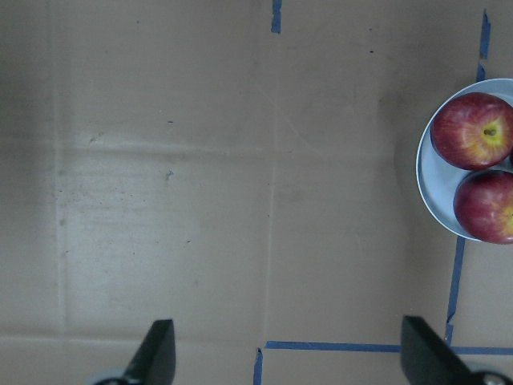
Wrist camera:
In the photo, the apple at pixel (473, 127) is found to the right of the gripper.
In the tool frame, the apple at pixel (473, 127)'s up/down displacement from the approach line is 3.9 inches up.
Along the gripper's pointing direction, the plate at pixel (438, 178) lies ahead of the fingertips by 10.9 inches.
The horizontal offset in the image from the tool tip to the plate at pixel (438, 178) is 7.6 inches to the right.
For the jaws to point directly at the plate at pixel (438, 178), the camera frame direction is up.
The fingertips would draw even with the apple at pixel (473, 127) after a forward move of 8.4 inches.
